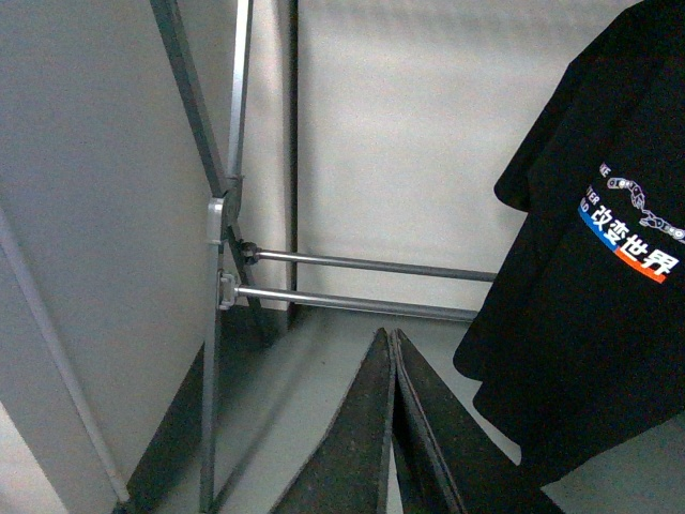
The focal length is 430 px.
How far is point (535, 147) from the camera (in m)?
0.728
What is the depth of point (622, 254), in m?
0.552
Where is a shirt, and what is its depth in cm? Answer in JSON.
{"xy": [599, 247], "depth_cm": 58.7}
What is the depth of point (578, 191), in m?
0.634
